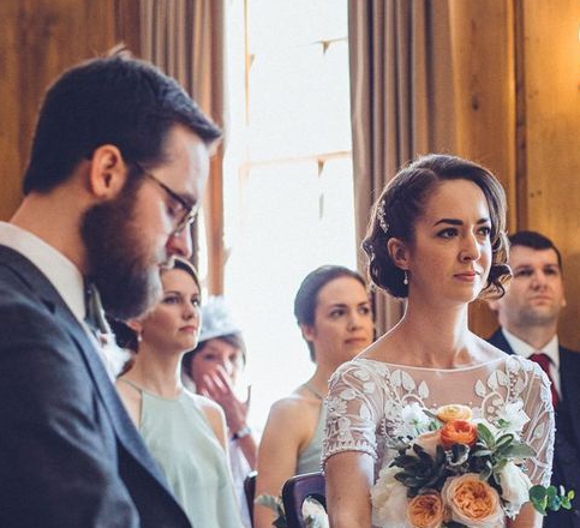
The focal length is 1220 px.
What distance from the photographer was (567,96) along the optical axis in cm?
516

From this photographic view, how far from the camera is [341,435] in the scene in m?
2.75

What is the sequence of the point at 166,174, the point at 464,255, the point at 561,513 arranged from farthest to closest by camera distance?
the point at 561,513, the point at 464,255, the point at 166,174

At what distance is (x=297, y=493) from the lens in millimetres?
2885

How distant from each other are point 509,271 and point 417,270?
27cm

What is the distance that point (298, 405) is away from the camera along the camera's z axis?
414 cm

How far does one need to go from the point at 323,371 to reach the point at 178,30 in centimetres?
250

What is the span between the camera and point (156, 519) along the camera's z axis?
177 centimetres

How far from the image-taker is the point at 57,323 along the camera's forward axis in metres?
1.69

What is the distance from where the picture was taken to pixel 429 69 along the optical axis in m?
5.45

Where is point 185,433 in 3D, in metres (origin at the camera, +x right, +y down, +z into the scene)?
(-0.34, 0.55, 3.93)

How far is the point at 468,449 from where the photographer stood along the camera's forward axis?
2.51 m

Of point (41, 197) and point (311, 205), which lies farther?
point (311, 205)

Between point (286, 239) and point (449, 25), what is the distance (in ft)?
4.68

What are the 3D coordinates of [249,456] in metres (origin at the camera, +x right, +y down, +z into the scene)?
(-0.16, 0.77, 4.86)

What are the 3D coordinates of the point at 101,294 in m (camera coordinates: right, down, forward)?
(-0.29, 0.05, 1.86)

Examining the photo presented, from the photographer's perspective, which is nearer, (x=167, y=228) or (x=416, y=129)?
(x=167, y=228)

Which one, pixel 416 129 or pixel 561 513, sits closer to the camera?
pixel 561 513

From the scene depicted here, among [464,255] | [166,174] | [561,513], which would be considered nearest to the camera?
[166,174]

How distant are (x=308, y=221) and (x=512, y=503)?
3.74 m

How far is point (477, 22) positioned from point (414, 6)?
0.29 meters

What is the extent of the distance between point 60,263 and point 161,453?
207 centimetres

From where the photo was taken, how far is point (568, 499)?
2579 millimetres
